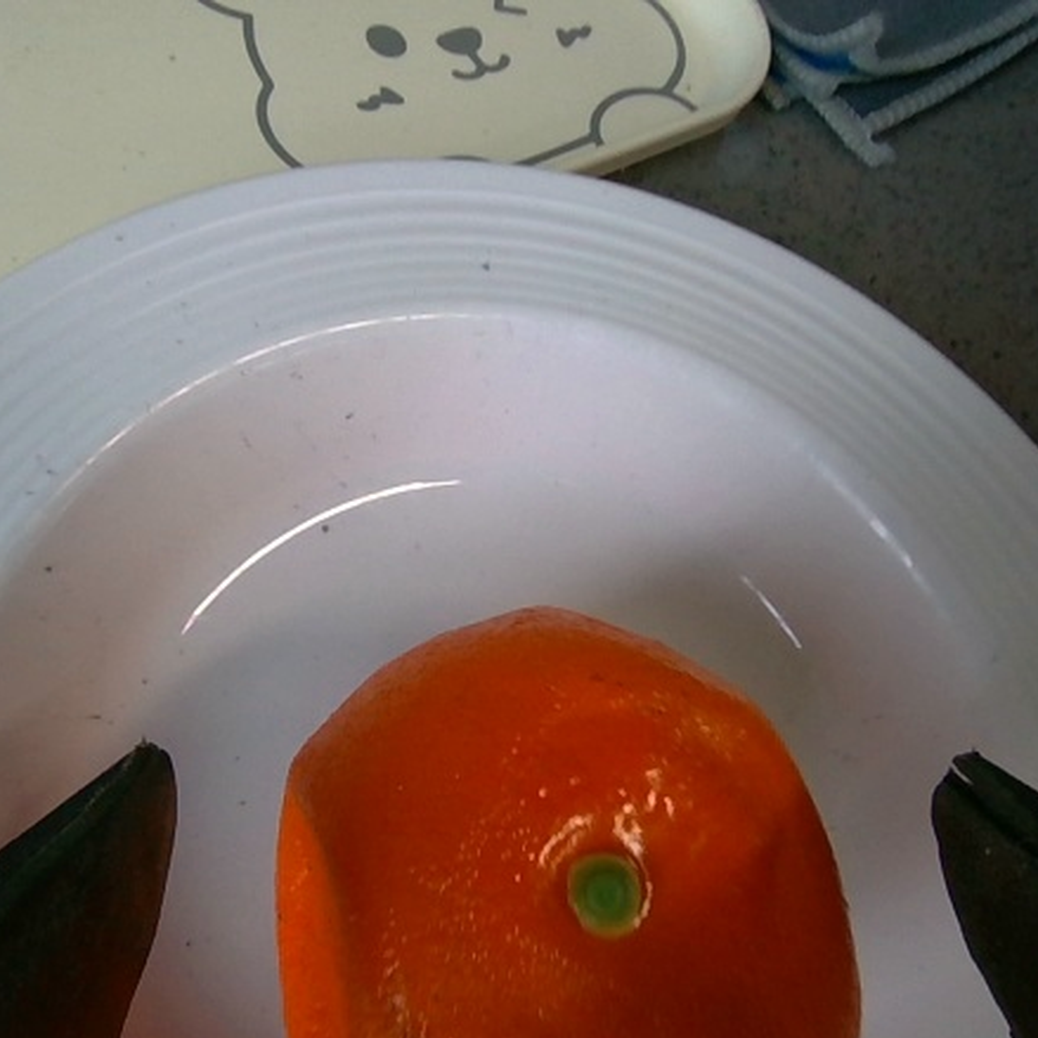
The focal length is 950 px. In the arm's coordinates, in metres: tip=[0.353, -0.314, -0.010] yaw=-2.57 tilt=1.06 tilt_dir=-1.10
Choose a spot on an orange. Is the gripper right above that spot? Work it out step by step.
Orange: at (561, 904)
Where the gripper would land: (544, 779)
Gap right in the picture ≈ -0.001 m
Gap up in the picture ≈ -0.015 m
Picture right, in the arm's axes = (cos(yaw), sin(yaw)) = (cos(-2.57), sin(-2.57)) = (-0.841, -0.541)
Picture up, in the arm's axes = (-sin(yaw), cos(yaw)) = (0.541, -0.841)
Move = gap right * picture right + gap up * picture up = -0.001 * (-0.841, -0.541) + (-0.015) * (0.541, -0.841) = (-0.007, 0.013) m
New position = tip + move = (0.353, -0.314) + (-0.007, 0.013) = (0.346, -0.301) m
Length of the move = sqrt((-0.007)^2 + 0.013^2) = 0.015 m
Lined up (within 0.02 m)? 0.015 < 0.02, so yes
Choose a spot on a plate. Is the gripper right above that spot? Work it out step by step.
Plate: at (299, 424)
Where the gripper would land: (544, 779)
Gap right in the picture ≈ -0.032 m
Gap up in the picture ≈ 0.065 m
Picture right, in the arm's axes = (cos(yaw), sin(yaw)) = (cos(-2.57), sin(-2.57)) = (-0.841, -0.541)
Picture up, in the arm's axes = (-sin(yaw), cos(yaw)) = (0.541, -0.841)
Move = gap right * picture right + gap up * picture up = -0.032 * (-0.841, -0.541) + 0.065 * (0.541, -0.841) = (0.062, -0.037) m
New position = tip + move = (0.353, -0.314) + (0.062, -0.037) = (0.415, -0.351) m
Length of the move = sqrt(0.062^2 + (-0.037)^2) = 0.072 m
Lined up (within 0.02 m)? 0.072 >= 0.02, so no
